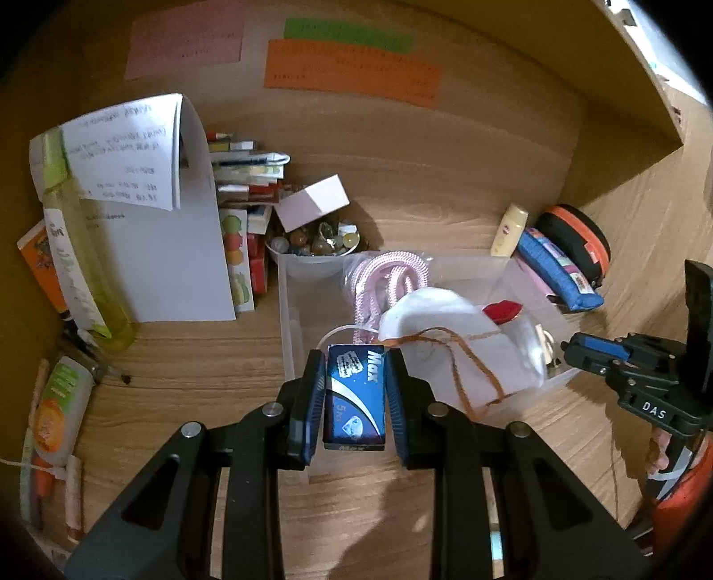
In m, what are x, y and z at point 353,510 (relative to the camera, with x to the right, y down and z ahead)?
(-0.002, 0.151, 0.142)

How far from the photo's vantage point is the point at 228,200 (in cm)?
20.0

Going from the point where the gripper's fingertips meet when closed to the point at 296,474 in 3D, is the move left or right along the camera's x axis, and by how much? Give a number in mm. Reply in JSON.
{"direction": "left", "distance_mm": 42}

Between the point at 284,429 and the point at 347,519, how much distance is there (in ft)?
0.431

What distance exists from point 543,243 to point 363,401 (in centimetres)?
41.1

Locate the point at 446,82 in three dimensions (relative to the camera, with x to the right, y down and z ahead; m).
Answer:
(0.113, -0.259, 0.260)

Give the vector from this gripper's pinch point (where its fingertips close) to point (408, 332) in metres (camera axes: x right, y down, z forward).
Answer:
(0.029, -0.011, 0.019)

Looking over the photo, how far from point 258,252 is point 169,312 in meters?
0.115

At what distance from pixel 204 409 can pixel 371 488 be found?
143 millimetres

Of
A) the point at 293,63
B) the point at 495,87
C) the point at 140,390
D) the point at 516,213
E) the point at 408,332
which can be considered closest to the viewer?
the point at 408,332

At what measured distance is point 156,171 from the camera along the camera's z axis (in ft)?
0.382

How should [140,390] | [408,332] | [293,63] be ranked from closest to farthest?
[408,332], [140,390], [293,63]

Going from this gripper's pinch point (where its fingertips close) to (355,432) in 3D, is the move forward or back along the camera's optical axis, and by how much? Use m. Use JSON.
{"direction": "back", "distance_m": 0.031}

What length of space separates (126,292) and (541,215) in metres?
0.624

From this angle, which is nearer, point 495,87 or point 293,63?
point 293,63

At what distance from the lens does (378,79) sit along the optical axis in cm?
24.9

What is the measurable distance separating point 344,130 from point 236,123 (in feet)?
0.416

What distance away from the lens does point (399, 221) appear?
0.383 metres

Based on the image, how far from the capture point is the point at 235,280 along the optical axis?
0.807ft

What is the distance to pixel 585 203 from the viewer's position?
1.146 feet

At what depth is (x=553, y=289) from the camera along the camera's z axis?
0.338 meters

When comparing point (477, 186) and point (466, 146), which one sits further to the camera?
point (477, 186)

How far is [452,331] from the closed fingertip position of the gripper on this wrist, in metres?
0.056

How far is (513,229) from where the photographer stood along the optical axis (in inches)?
14.89

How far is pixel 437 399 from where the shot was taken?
0.386 ft

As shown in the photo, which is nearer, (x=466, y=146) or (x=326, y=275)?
(x=326, y=275)

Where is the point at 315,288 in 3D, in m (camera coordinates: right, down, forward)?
(-0.037, -0.001, 0.244)
